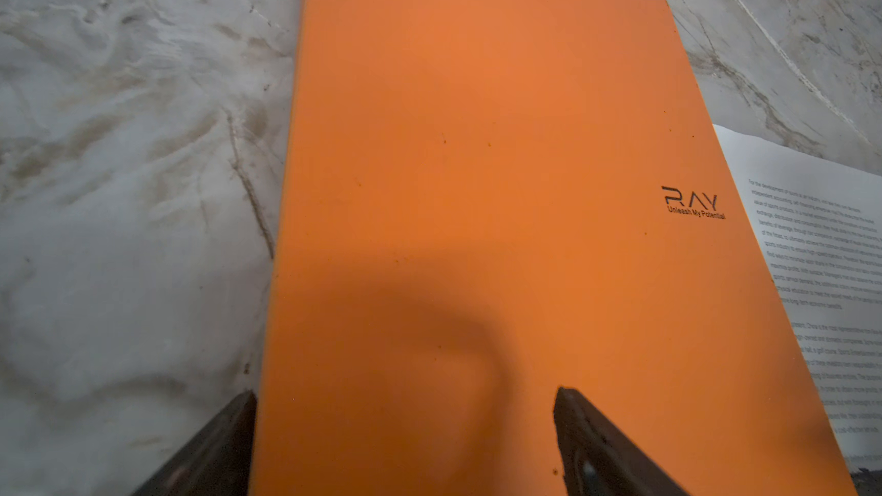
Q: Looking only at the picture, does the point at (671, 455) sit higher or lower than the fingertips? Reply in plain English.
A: In the picture, the point at (671, 455) appears lower than the fingertips.
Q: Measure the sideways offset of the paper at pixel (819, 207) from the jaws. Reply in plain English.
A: The side offset from the fingertips to the paper at pixel (819, 207) works out to 289 millimeters to the right.
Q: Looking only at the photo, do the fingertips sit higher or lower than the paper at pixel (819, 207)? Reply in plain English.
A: In the photo, the fingertips appear lower than the paper at pixel (819, 207).
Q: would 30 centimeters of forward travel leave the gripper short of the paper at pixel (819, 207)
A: No
